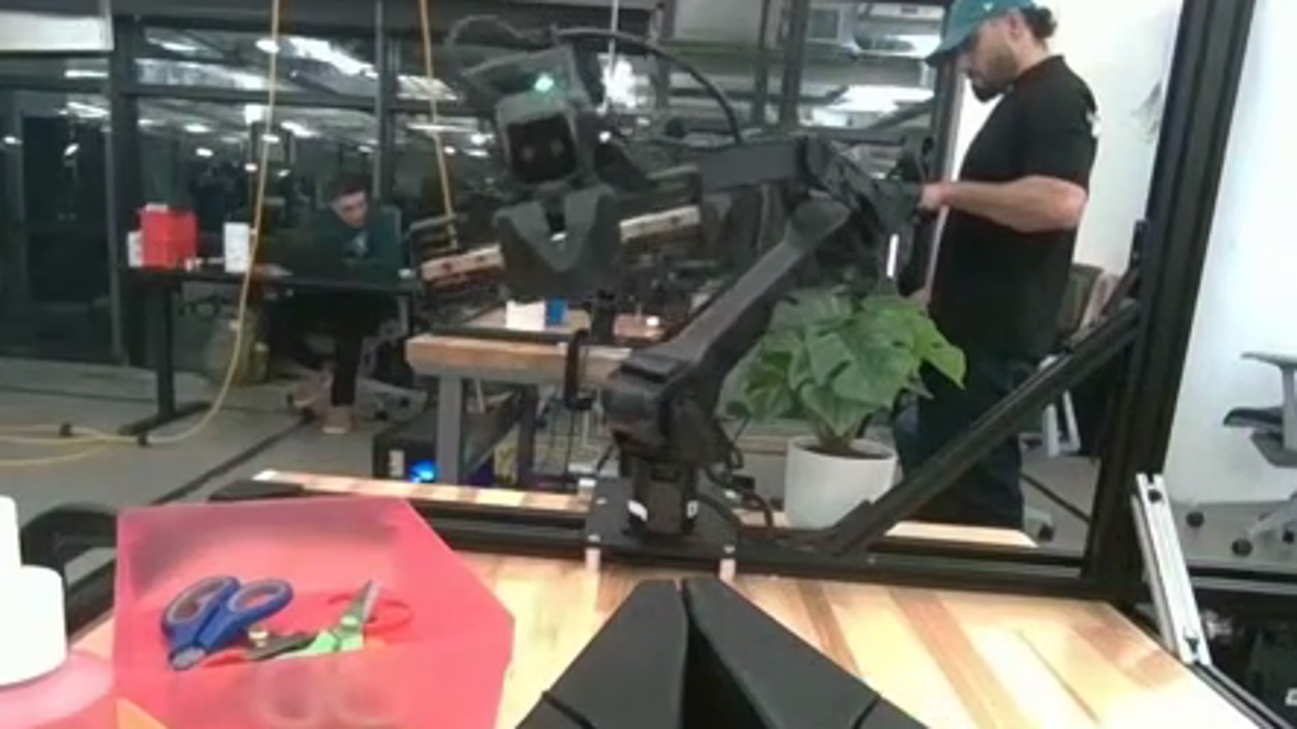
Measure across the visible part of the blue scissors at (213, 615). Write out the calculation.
True size ≈ 7.7 cm
Opposite edges: (167, 637), (284, 583)
Size in pixels = sqrt((284 - 167)^2 + (637 - 583)^2) = 129 px
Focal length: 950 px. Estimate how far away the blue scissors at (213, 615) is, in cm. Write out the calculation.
Depth = focal length * true size / size in pixels = 950 * 7.7 / 129 = 56.7 cm
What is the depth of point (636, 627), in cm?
9.0
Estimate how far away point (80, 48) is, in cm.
426.9
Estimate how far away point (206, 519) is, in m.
0.623
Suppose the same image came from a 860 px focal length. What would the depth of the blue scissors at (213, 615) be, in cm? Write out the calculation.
Depth = focal length * true size / size in pixels = 860 * 7.7 / 129 = 51.3 cm
